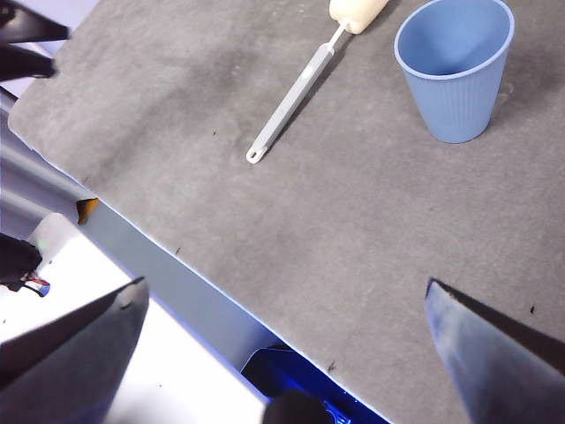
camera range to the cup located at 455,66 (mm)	355
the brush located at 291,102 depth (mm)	452
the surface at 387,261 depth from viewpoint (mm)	356
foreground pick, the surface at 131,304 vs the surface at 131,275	surface at 131,304
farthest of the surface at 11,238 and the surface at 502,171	surface at 11,238
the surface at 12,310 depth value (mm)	516
